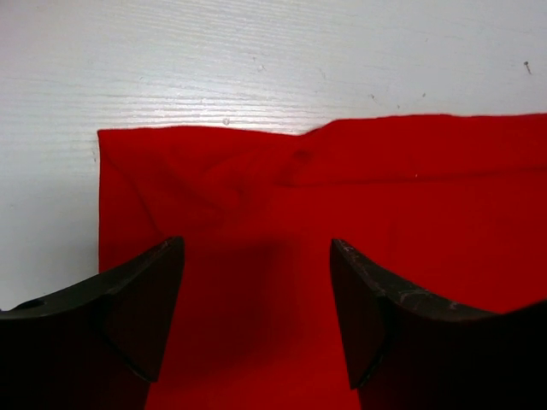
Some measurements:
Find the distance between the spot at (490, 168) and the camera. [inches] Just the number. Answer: 9.1
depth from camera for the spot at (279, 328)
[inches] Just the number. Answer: 7.8
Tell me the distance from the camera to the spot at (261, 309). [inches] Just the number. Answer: 7.7
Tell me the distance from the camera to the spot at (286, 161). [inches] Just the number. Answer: 7.6
